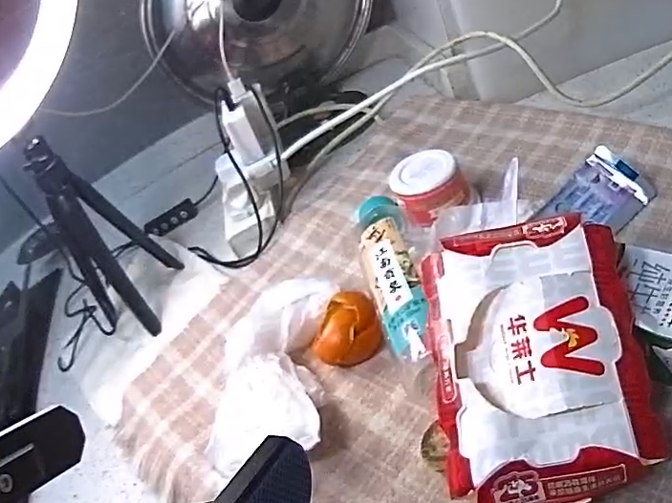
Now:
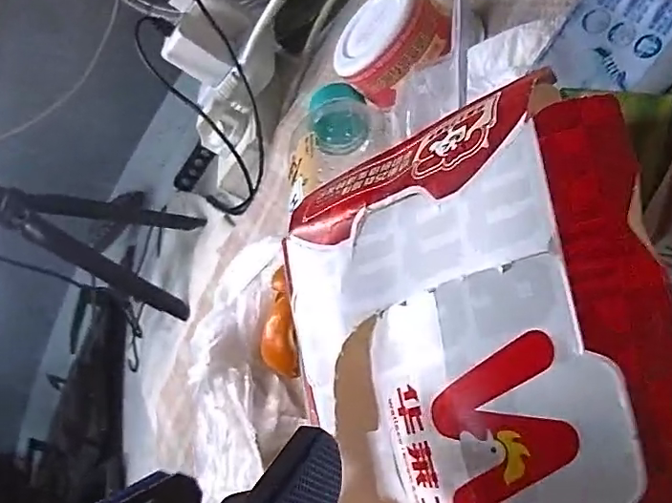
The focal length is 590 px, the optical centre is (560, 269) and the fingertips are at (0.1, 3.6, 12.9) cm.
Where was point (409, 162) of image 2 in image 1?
[520, 232]
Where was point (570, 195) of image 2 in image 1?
[596, 255]
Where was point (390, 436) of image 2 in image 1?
[492, 345]
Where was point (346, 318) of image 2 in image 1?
[487, 287]
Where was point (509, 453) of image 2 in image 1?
[571, 336]
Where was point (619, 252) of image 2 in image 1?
[613, 278]
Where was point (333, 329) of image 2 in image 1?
[475, 292]
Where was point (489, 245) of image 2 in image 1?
[564, 266]
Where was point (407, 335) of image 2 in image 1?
[521, 295]
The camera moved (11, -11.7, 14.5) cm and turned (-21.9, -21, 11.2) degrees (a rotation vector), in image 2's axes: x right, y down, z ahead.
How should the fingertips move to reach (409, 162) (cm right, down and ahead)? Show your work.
In image 1: (520, 232)
Lens distortion: small
With the camera's turn undone = (520, 232) rotated by (21.9, 21, -11.2) degrees = (718, -34)
Disparity in x = 718 - 409 = 309 px
Pixels from centre = 718 - 560 = 158 px
Depth = (focal length × move right - pixels from centre × move ahead) / disparity = (590 × 11 - 158 × 14.5) / 309 = (6490 - 2291) / 309 = 4199 / 309 = 13.6 cm
Right of the camera = (x - centre x) × depth / focal length = (409 - 560) × 13.6 / 590 = -3.5 cm
Down from the camera = (y - centre y) × depth / focal length = (162 - 269) × 13.6 / 590 = -2.5 cm
From the fingertips = (right, down, depth) - fingertips = (-3.5, -2.5, 13.6) - (0.1, 3.6, 12.9) = (-3.6, -6.1, 0.7) cm
Would the fingertips close on that exact spot? no
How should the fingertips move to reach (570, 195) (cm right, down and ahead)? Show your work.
In image 1: (596, 255)
Lens distortion: small
With the camera's turn undone = (596, 255) rotated by (21.9, 21, -11.2) degrees = (816, -33)
Disparity in x = 816 - 570 = 246 px
Pixels from centre = 816 - 560 = 256 px
Depth = (focal length × move right - pixels from centre × move ahead) / disparity = (590 × 11 - 256 × 14.5) / 246 = (6490 - 3712) / 246 = 2778 / 246 = 11.3 cm
Right of the camera = (x - centre x) × depth / focal length = (570 - 560) × 11.3 / 590 = 0.2 cm
Down from the camera = (y - centre y) × depth / focal length = (195 - 269) × 11.3 / 590 = -1.4 cm
From the fingertips = (right, down, depth) - fingertips = (0.2, -1.4, 11.3) - (0.1, 3.6, 12.9) = (0.1, -5.0, -1.6) cm
Would the fingertips close on that exact spot? no
